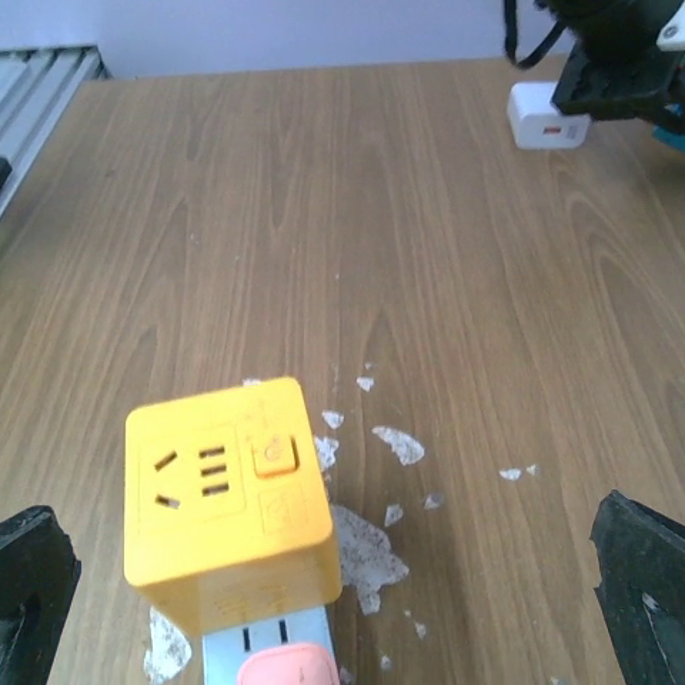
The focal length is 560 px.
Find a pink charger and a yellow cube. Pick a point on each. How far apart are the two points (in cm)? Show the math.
Pink charger: pixel (291, 664), depth ≈ 14.8 cm
Yellow cube: pixel (231, 545), depth ≈ 15.3 cm
Gap across the image ≈ 3.5 cm
Depth gap = 15.3 − 14.8 = 0.5 cm
Distance = √(gap across the image² + depth gap²) = √(3.5² + 0.5²) = 3.5 cm
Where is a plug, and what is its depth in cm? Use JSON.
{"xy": [538, 124], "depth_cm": 41.2}
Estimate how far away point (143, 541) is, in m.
0.155
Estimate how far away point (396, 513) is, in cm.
24.7
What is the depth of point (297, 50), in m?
0.573
